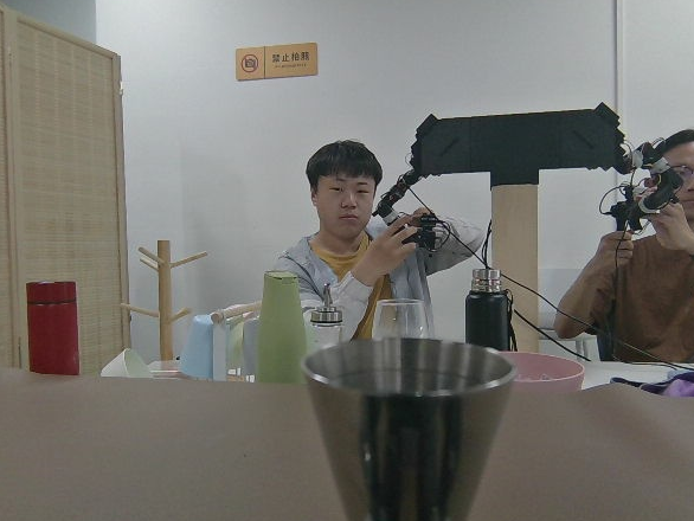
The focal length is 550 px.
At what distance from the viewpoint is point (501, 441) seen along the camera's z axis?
452mm

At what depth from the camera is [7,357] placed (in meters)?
1.537

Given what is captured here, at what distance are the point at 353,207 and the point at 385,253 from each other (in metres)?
0.186

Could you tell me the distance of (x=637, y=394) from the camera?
558 mm

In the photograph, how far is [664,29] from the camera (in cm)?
230.4

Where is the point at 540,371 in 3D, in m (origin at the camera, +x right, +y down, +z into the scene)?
(0.289, 0.165, 0.814)

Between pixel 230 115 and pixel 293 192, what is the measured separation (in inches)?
19.18

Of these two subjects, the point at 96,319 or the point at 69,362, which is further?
the point at 96,319

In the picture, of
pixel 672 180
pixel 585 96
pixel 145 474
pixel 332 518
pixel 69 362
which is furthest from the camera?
pixel 585 96

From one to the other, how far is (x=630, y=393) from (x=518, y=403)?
118 millimetres

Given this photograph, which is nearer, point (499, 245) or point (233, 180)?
point (499, 245)

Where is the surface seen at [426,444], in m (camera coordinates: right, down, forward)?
(0.023, 0.053, 0.158)

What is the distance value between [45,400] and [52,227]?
1.227 meters

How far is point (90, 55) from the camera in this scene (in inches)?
71.00

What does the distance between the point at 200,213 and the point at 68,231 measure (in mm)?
1009

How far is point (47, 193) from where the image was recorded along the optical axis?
165.5 cm

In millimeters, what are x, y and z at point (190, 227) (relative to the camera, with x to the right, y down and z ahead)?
(-769, -159, 2724)

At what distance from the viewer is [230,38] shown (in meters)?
2.673

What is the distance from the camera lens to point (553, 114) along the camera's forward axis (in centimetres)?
114.9

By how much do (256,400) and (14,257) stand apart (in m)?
1.279

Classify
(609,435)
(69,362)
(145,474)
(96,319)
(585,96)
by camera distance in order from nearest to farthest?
(145,474), (609,435), (69,362), (96,319), (585,96)

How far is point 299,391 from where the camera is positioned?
627 mm

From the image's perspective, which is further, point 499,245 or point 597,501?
point 499,245
